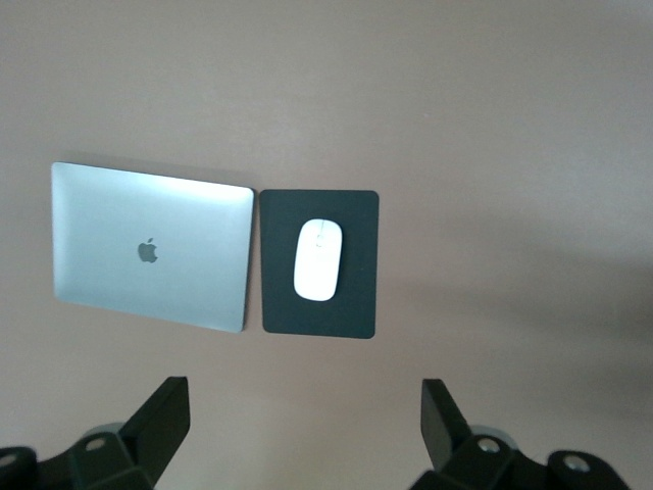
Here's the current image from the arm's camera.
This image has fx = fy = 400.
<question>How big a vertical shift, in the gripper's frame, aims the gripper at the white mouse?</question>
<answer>up: 4.9 cm</answer>
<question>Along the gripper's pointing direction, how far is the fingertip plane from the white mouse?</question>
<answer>36.1 cm</answer>
